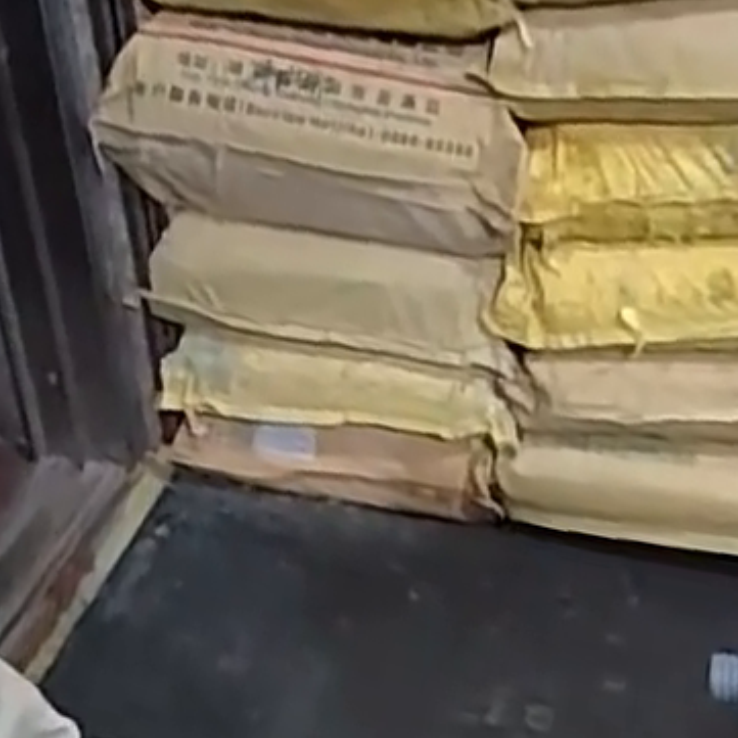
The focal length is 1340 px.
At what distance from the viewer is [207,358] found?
152.9cm

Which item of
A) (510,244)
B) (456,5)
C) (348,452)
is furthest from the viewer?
(348,452)

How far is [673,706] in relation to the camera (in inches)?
52.82

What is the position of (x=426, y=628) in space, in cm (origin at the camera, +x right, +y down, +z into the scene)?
(6.2, 28.2, 146.0)

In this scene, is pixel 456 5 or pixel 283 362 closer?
pixel 456 5

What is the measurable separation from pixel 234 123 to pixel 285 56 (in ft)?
0.289

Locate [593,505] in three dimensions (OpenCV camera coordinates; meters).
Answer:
(0.253, 0.154, 1.505)

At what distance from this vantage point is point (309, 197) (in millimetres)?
1412

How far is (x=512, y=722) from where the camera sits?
1349 millimetres

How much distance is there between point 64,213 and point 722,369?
0.738m

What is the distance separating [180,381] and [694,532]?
1.985 ft

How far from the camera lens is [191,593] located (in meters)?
1.524

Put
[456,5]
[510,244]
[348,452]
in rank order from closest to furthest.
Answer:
[456,5], [510,244], [348,452]

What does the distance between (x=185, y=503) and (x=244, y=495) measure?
0.236 feet

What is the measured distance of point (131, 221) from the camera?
59.22 inches

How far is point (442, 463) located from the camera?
1.538 m

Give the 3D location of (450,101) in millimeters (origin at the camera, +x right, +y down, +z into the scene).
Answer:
(83, -271, 1354)

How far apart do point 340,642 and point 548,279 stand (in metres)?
0.455

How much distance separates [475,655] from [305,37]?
0.667 metres

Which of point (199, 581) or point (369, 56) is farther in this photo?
point (199, 581)

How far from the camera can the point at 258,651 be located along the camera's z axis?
145.9cm

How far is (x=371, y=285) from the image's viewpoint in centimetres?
146.3
